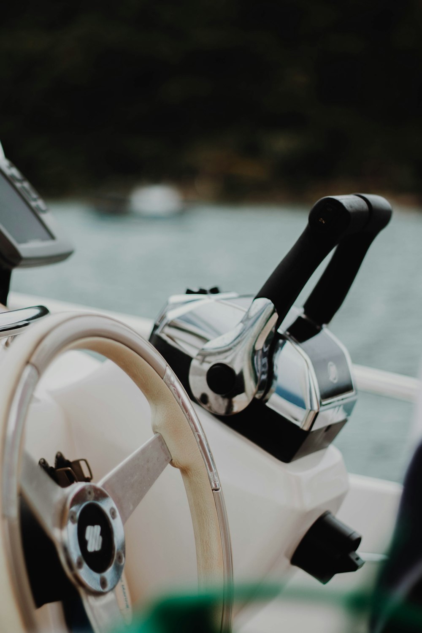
Q1. Work out how far the chrome steering wheel hub is from the camera's viewpoint. Use a full sentence.
A1. The chrome steering wheel hub lies at roughly 59.9 centimeters from the camera.

Q2. Estimate the camera's range to the steering wheel spoke seen at (x=136, y=475). Use a full sentence.
A2. From where the picture was taken, the steering wheel spoke seen at (x=136, y=475) is about 64.4 centimeters away.

Q3. Compute the depth of the black rubber lever grip seen at (x=319, y=245) in camera coordinates. Use a full sentence.
A3. The range from the camera to the black rubber lever grip seen at (x=319, y=245) is 79.4 centimeters.

